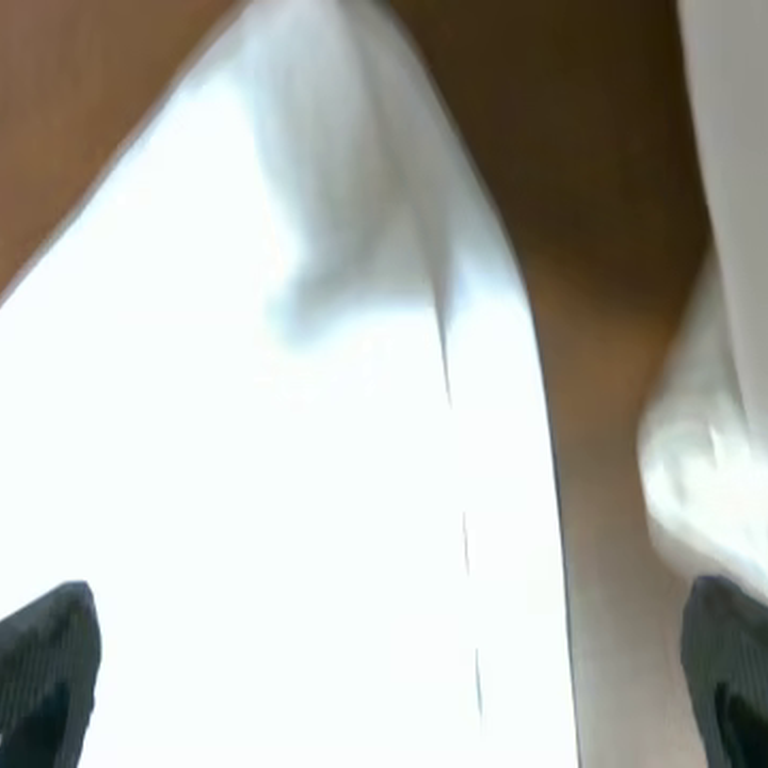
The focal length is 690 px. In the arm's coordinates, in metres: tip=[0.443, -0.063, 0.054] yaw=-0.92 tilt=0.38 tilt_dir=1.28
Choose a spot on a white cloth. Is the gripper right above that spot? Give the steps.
White cloth: pixel (227, 434)
Where the gripper would land: (453, 497)
Offset right in the picture ~ -0.056 m
Offset up in the picture ~ 0.012 m
Picture right, in the arm's axes = (cos(yaw), sin(yaw)) = (cos(-0.92), sin(-0.92)) = (0.606, -0.796)
Picture up, in the arm's axes = (-sin(yaw), cos(yaw)) = (0.796, 0.606)
Move = offset right * picture right + offset up * picture up = -0.056 * (0.606, -0.796) + 0.012 * (0.796, 0.606) = (-0.024, 0.052) m
Goal = tip + move = (0.443, -0.063) + (-0.024, 0.052) = (0.419, -0.011) m
Length of the move = sqrt((-0.024)**2 + 0.052**2) = 0.057 m
Lined up (within 0.02 m)? 0.057 >= 0.02, so no
